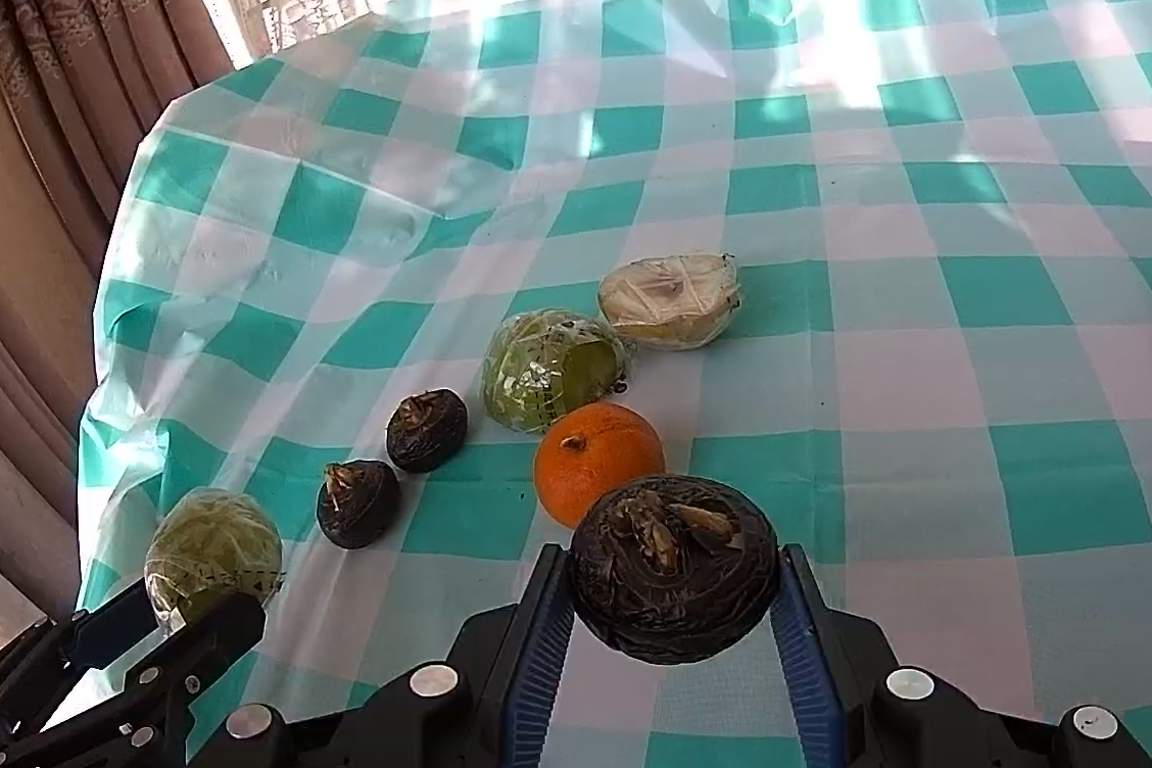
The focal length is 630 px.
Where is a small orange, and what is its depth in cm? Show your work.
Location: (595, 447)
Edge pixels: (536, 491), (648, 422)
Span in pixels = sqrt((648 - 536)**2 + (491 - 422)**2) = 132 px
Actual span ~ 4.4 cm
Depth = focal length * actual span / span in pixels = 630 * 4.4 / 132 = 21.0 cm
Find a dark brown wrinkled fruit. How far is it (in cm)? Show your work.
Location: (675, 559)
Edge pixels: (573, 569), (777, 569)
Span in pixels = 777 - 573 = 204 px
Actual span ~ 3.7 cm
Depth = focal length * actual span / span in pixels = 630 * 3.7 / 204 = 11.4 cm
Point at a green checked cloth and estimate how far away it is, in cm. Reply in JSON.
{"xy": [981, 157], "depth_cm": 35.1}
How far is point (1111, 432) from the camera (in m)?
0.197
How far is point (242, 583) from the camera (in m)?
0.159
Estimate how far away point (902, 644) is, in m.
0.168
